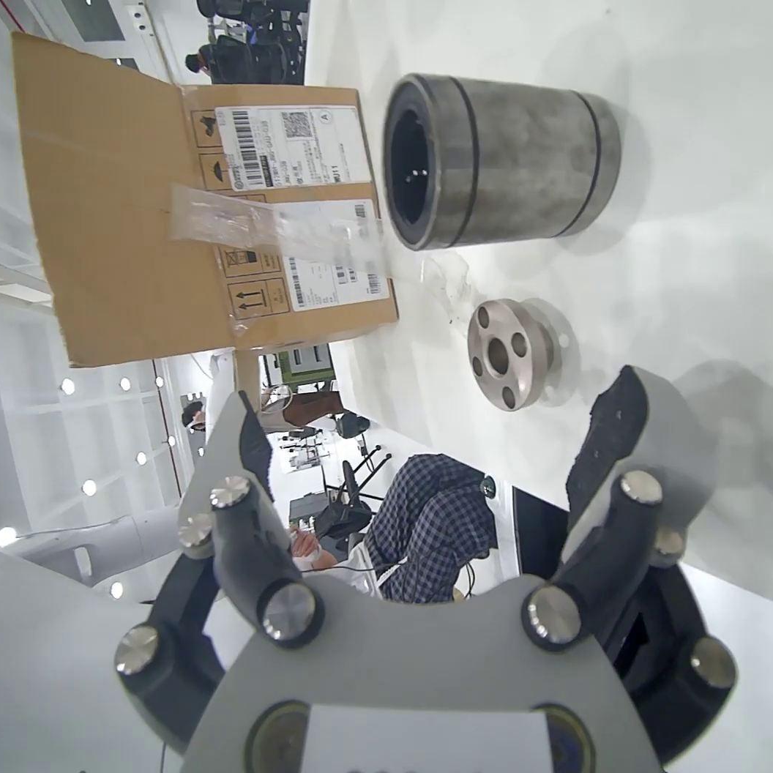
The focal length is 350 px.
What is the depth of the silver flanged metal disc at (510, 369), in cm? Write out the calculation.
Real span ≈ 5.3 cm
Edges: (510, 300), (510, 411)
Span in pixels = 411 - 300 = 111 px
Distance = focal length × real span / span in pixels = 350 × 5.3 / 111 = 16.7 cm
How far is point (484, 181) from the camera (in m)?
0.100
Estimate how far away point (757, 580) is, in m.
0.099
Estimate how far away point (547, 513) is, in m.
0.671
